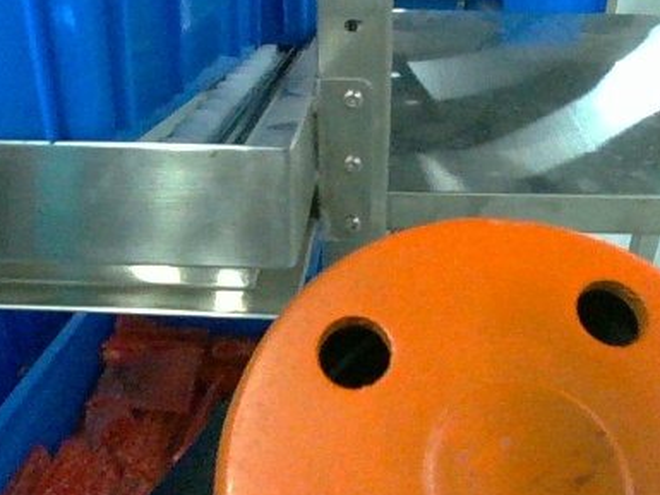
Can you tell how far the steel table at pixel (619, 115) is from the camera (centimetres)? 73.7
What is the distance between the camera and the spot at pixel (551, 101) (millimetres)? 768
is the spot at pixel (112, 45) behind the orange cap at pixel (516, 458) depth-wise yes
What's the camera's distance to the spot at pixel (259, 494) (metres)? 0.071
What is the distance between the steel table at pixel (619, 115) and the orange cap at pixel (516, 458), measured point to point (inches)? 29.4
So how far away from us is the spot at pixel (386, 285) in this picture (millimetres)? 82
